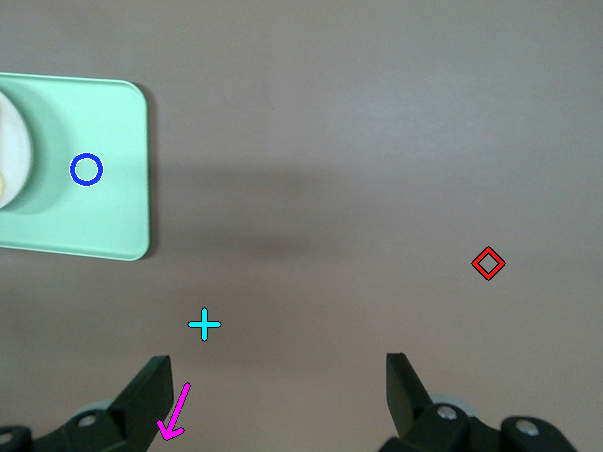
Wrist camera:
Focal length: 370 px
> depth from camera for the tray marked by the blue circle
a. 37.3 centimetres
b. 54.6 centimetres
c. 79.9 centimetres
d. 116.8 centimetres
b
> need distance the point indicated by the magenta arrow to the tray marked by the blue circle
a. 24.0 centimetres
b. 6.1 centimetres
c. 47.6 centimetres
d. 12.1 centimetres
c
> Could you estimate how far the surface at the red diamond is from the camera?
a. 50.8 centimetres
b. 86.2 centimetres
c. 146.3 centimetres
a
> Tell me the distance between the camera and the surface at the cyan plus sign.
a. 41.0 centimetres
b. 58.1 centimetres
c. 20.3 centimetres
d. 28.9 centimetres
b
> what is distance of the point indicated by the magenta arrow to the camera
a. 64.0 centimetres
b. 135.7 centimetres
a
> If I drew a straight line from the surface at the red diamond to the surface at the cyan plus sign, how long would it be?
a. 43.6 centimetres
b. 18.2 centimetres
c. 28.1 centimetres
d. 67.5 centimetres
a
